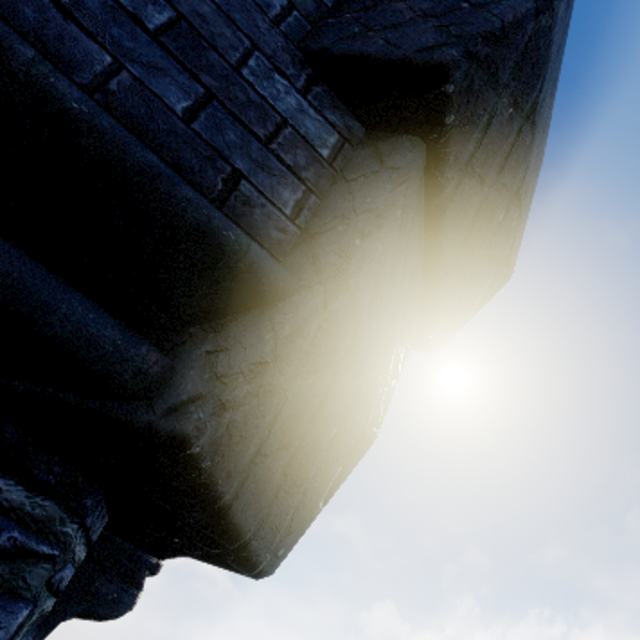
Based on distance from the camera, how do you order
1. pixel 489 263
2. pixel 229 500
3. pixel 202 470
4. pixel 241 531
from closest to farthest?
1. pixel 202 470
2. pixel 229 500
3. pixel 241 531
4. pixel 489 263

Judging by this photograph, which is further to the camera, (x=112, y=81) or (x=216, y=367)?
(x=112, y=81)

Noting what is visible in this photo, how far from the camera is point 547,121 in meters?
3.18

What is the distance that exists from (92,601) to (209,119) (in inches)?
70.2

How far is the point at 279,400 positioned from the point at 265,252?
39cm

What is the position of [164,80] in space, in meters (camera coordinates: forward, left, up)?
(1.68, 0.40, 0.61)

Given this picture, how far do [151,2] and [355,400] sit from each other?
126cm

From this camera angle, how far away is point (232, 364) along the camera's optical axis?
1.42 metres

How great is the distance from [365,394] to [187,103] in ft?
3.33

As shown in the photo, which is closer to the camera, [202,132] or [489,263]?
[202,132]

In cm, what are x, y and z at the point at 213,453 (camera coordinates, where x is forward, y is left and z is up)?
(137, 25, -32)

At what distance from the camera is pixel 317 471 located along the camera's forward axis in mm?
1886

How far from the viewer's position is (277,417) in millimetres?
1549

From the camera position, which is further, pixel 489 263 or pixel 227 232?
pixel 489 263

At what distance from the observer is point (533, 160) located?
265cm

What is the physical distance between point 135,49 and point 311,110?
558mm

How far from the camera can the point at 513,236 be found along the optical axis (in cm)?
287

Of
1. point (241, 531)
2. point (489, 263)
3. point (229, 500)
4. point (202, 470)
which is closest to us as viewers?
point (202, 470)

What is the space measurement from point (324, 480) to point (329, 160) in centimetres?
107

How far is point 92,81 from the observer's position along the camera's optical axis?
5.07 feet

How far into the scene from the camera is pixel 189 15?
1828 millimetres

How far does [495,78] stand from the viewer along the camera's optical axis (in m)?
2.09

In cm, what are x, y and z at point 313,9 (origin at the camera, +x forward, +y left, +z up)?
(220, 1, 106)
